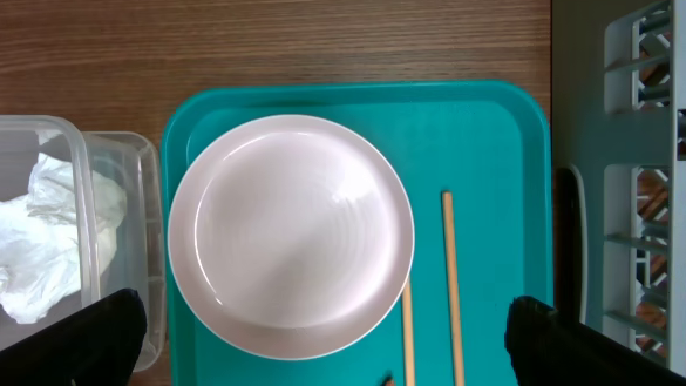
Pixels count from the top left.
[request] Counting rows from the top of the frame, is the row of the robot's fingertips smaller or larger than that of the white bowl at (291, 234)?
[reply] Larger
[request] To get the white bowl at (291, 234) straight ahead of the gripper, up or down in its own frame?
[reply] Down
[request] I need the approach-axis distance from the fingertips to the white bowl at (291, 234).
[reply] 18 centimetres
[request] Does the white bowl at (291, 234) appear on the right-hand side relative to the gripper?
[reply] No
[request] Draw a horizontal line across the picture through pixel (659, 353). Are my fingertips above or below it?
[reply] Above
